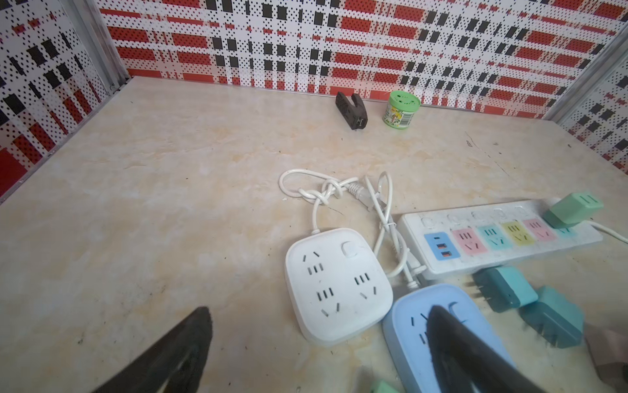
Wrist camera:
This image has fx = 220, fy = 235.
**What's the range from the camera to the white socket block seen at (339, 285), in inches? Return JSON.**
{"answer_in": 8.6}

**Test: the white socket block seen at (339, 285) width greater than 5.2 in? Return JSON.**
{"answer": false}

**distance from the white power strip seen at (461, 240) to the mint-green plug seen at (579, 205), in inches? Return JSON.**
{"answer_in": 6.5}

